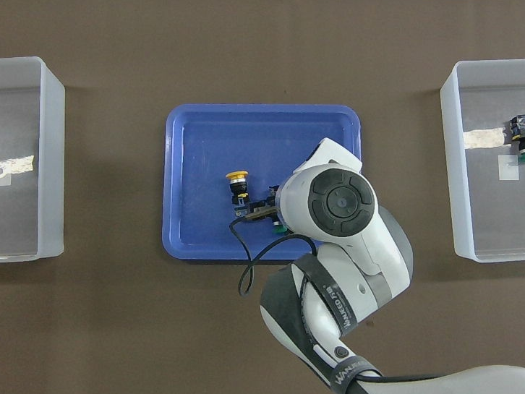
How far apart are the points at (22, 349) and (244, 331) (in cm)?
37.1
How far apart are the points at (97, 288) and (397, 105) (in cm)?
61.8
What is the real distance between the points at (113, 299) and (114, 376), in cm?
12.6
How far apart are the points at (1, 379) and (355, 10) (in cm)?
89.0
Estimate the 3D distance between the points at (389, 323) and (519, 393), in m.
0.469
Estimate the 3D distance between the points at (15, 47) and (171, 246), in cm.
47.4
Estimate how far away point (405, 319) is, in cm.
85.3
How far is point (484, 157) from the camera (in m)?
0.890
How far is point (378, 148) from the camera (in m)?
0.889
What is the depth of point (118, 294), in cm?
85.2
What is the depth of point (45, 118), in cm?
79.3
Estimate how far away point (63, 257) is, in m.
0.850
